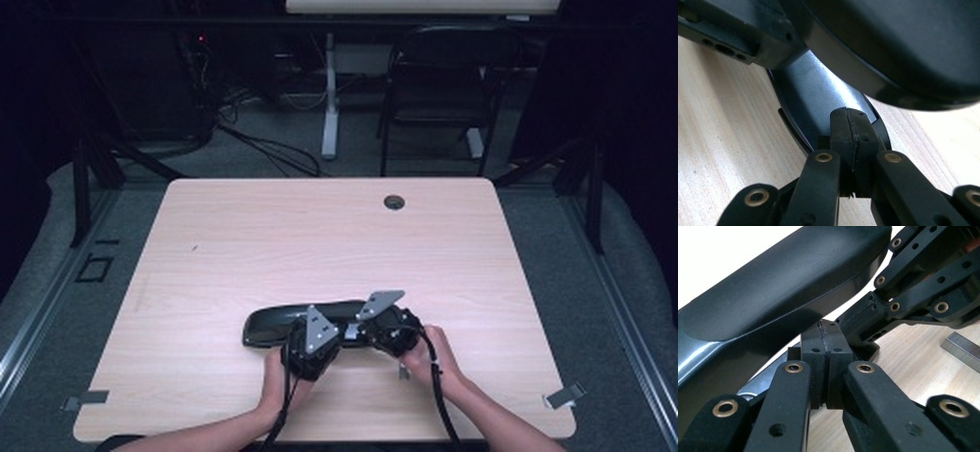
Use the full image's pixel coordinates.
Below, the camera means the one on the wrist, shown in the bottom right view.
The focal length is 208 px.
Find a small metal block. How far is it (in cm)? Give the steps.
Location: (970, 352)
Edges: (964, 362), (976, 345)
Apparent span = √((976 − 964)² + (362 − 345)²) = 21 px
Physical span ≈ 1.5 cm
Distance from the camera = focal length × physical span ÷ apparent span = 208 × 1.5 ÷ 21 = 14.9 cm
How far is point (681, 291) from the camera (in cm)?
23.4
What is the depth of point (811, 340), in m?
0.086
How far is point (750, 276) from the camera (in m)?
0.075
